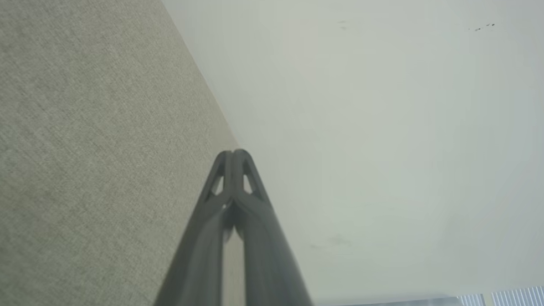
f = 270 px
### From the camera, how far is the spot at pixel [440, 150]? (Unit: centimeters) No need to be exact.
About 75 cm from the camera.

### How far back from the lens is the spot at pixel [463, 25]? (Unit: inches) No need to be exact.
22 in from the camera.

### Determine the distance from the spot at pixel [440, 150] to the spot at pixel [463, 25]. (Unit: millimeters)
approx 318 mm

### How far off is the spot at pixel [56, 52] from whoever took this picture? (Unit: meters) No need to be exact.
0.16 m from the camera.

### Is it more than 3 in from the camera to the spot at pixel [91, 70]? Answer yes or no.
yes

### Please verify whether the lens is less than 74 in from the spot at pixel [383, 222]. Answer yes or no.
yes

